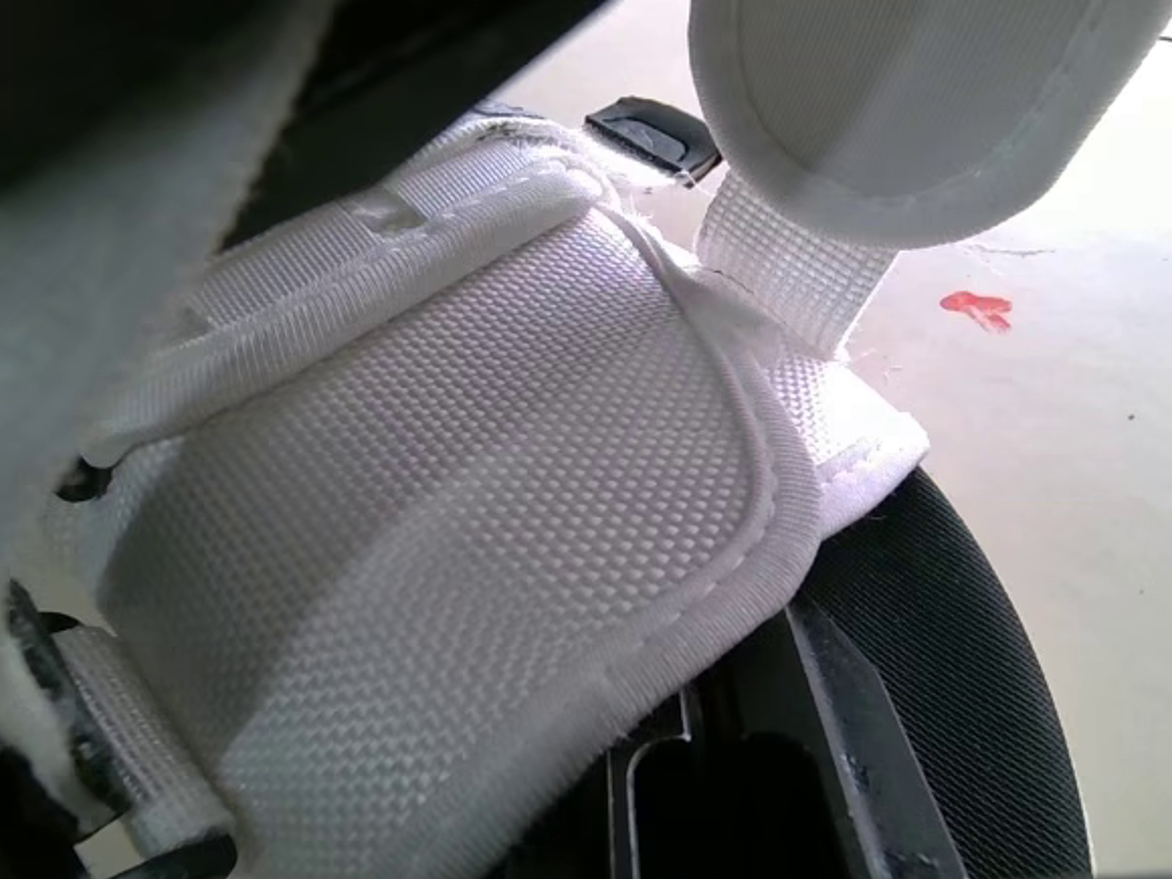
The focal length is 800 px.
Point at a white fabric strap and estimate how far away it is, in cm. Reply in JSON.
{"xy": [815, 281], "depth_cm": 8.6}
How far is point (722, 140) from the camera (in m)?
0.07
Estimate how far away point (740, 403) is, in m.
0.07
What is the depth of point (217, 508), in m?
0.07
